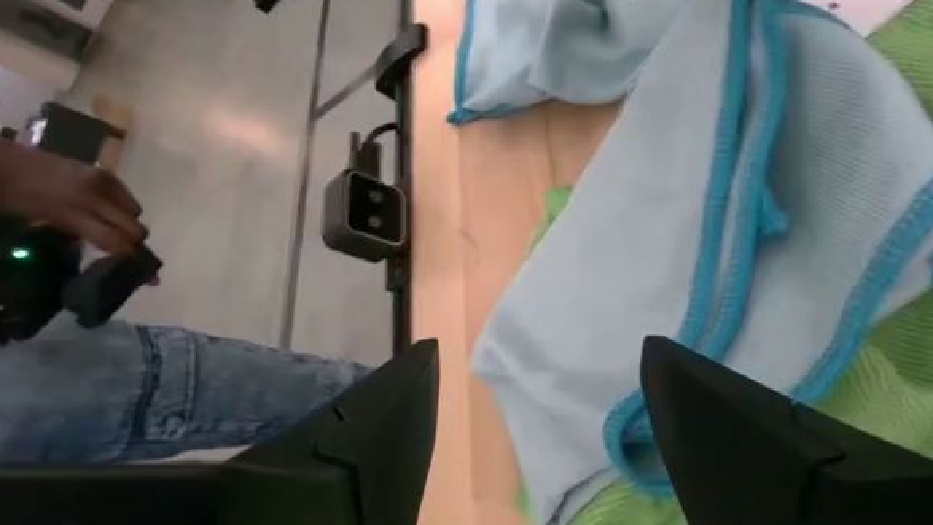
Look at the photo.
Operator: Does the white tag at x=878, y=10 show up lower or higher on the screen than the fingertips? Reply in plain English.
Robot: In the image, the white tag at x=878, y=10 appears higher than the fingertips.
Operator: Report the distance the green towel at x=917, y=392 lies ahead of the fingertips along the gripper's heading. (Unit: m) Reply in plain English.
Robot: The green towel at x=917, y=392 lies ahead of the gripper tips, along the gripper axis, by 0.027m.
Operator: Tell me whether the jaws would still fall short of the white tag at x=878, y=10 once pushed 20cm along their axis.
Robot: no
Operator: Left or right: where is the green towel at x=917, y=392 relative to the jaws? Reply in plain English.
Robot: With the gripper as reference, the green towel at x=917, y=392 sits to the right.
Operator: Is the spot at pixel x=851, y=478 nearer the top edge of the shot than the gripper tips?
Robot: No.
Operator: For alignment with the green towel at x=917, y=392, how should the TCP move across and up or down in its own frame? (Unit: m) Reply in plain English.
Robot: The sideways and vertical offset from the gripper's axis to the green towel at x=917, y=392 is 0.110m to the right and 0.027m down.
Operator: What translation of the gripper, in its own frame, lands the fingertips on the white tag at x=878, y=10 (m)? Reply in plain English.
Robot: The TCP reaches the white tag at x=878, y=10 after a tool-frame translation of 0.125m to the right, 0.079m up and 0.104m forward.
